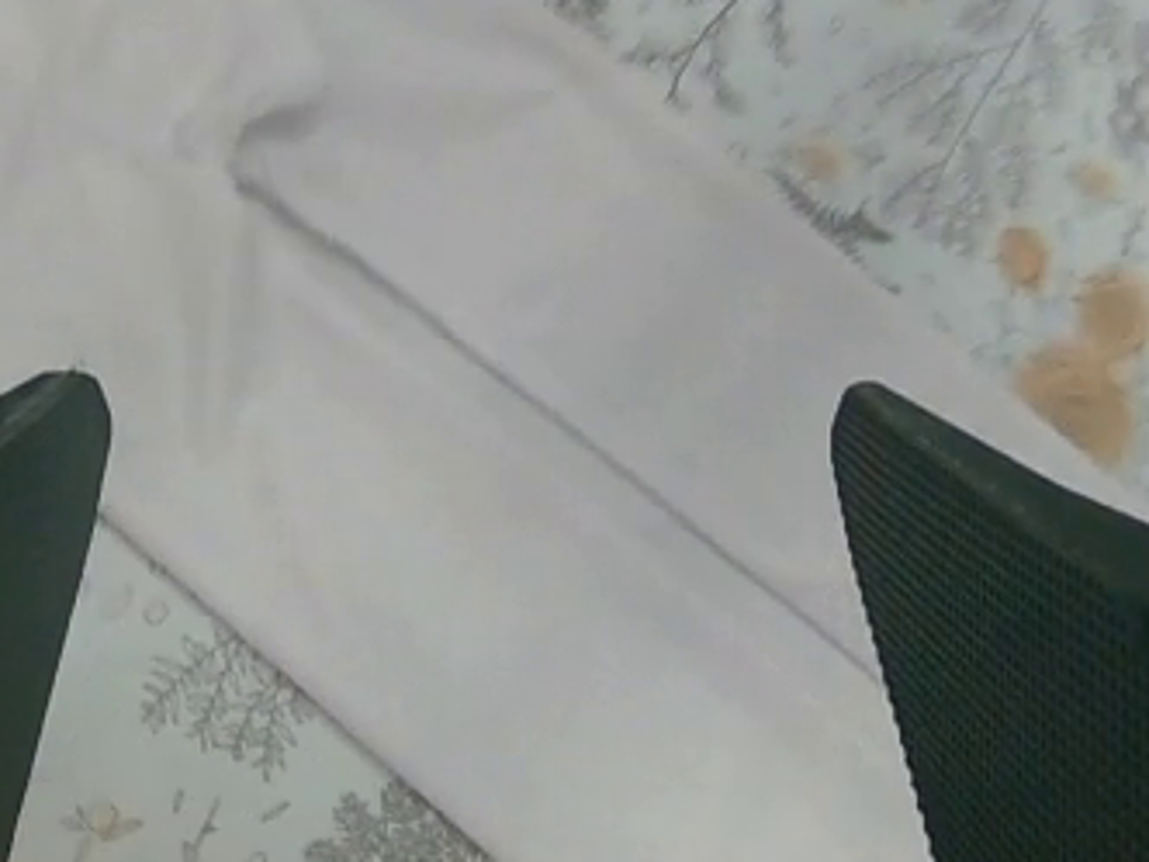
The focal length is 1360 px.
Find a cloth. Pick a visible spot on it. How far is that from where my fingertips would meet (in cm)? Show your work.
Where the fingertips would meet: pixel (458, 405), depth ~ 14.9 cm
Cloth: pixel (57, 36), depth ~ 42.5 cm
Forward = object depth - fingertip depth = 42.5 - 14.9 = 27.6 cm
Right of the fingertips ~ -12.8 cm
Down from the fingertips ~ -8.2 cm
Straight-line distance = sqrt(forward**2 + right**2 + down**2) = sqrt(27.6**2 + (-12.8)**2 + (-8.2)**2) = 31.5 cm
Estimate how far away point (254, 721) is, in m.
0.379
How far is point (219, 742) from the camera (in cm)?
37.6
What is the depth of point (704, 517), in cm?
42.2
